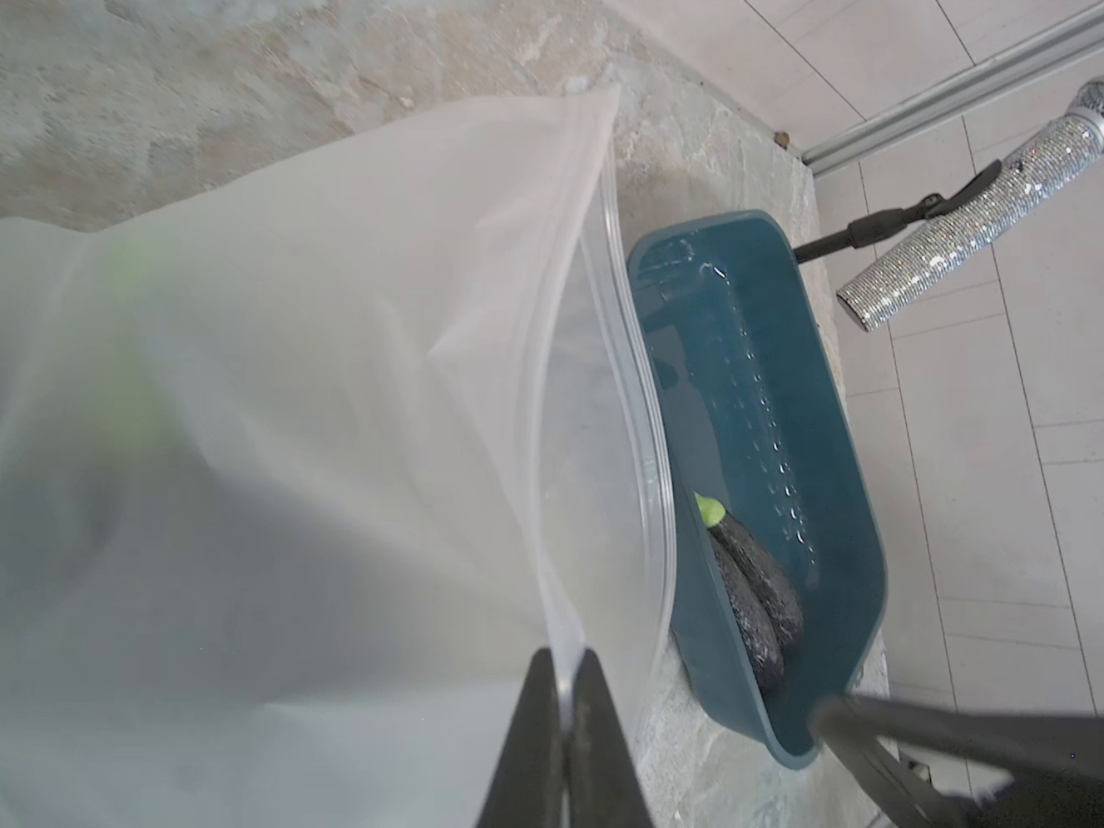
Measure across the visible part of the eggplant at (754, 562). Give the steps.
Real span ≈ 12.8 cm
Edges: (716, 500), (800, 638)
Apparent span = √((800 - 716)² + (638 - 500)²) = 162 px
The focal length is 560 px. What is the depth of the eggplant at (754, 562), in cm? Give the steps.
Distance from the camera = focal length × real span / apparent span = 560 × 12.8 / 162 = 44.2 cm
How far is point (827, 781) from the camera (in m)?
0.493
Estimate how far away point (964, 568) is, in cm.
62.9
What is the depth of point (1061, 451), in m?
0.580
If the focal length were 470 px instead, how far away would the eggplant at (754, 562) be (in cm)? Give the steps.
Distance from the camera = focal length × real span / apparent span = 470 × 12.8 / 162 = 37.1 cm
